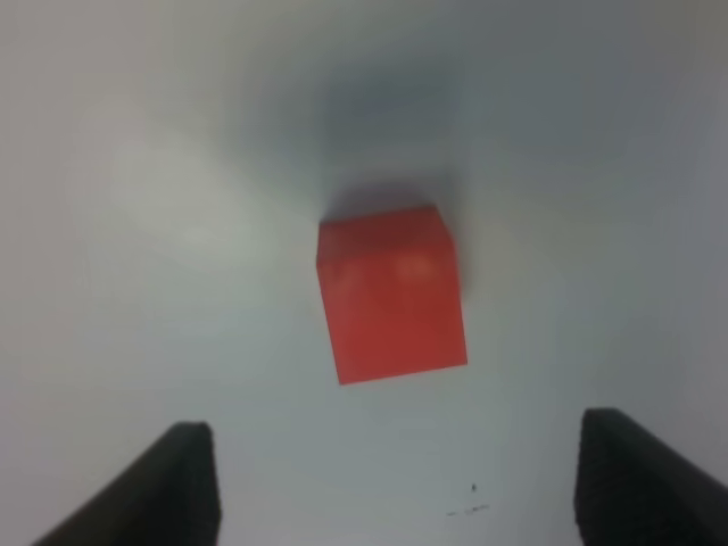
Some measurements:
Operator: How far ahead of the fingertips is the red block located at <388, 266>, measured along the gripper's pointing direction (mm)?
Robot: 79 mm.
